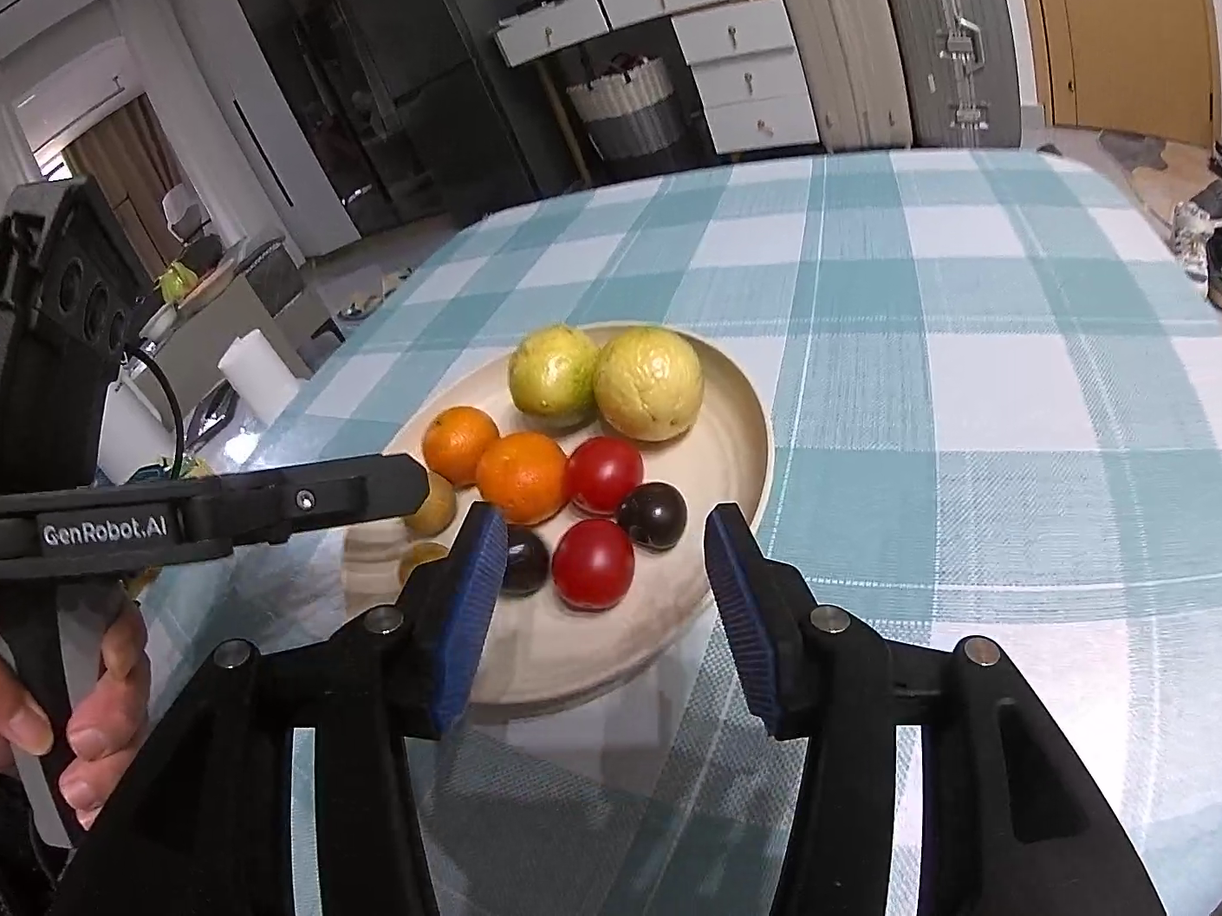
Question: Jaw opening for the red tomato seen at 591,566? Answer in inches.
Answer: Probably around 1.1 inches.

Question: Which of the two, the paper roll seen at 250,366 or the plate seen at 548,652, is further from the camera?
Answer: The paper roll, I'd say.

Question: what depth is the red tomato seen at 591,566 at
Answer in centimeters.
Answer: About 17.2 centimeters from the camera.

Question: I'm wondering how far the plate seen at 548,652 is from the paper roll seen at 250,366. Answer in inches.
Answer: It's about 22.1 inches.

